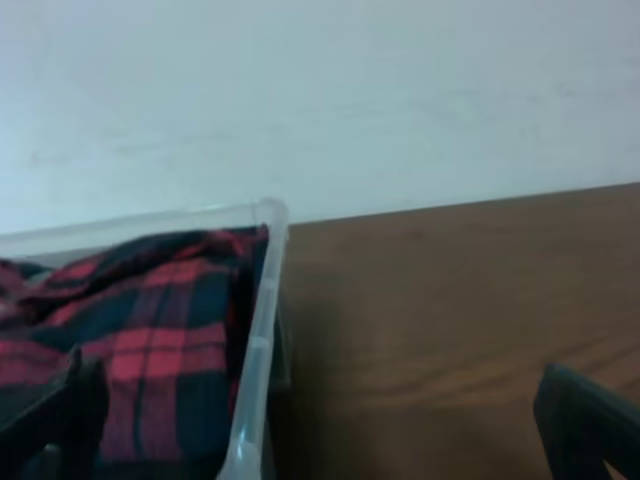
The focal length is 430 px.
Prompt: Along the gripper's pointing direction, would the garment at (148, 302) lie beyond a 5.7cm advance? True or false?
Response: true

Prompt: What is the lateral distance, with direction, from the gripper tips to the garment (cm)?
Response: left 8.6cm

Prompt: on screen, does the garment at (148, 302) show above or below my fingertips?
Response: above

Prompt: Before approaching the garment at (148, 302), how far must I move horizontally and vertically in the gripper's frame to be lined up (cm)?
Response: left 8.6cm, then down 4.6cm

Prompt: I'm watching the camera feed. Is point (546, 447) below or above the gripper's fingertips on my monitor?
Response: below

